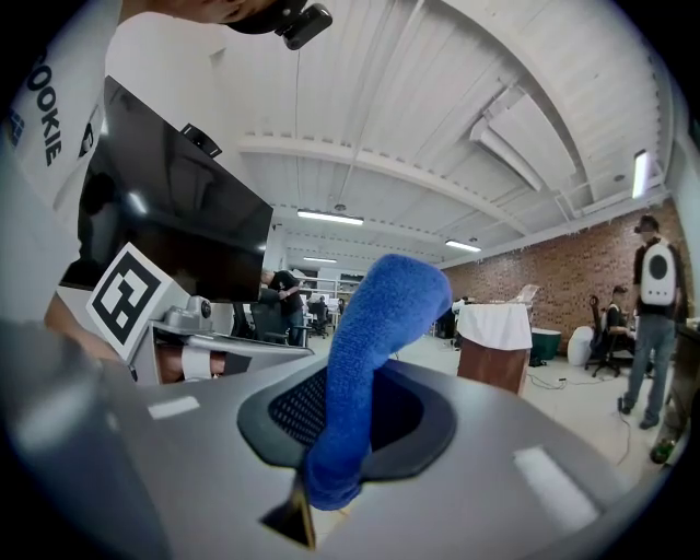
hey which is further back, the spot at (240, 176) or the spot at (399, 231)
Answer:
the spot at (399, 231)
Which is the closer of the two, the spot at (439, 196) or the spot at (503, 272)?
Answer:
the spot at (439, 196)
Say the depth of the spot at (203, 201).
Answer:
~0.61 m
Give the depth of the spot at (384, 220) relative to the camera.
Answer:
~3.42 m
